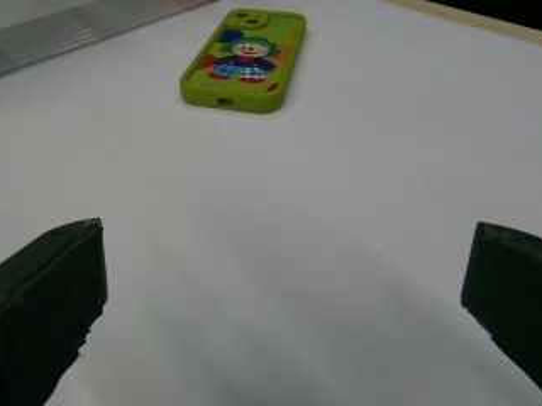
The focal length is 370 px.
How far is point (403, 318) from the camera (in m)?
0.154
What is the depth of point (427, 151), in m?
0.226
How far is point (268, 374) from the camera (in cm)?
14.1
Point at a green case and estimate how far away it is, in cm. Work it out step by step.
Pixel: (237, 73)
Endpoints: (201, 53), (293, 65)
Size in pixels = sqrt((293 - 201)^2 + (65 - 53)^2) = 93 px
Real size ≈ 7.5 cm
Distance = focal length * real size / size in pixels = 370 * 7.5 / 93 = 29.8 cm
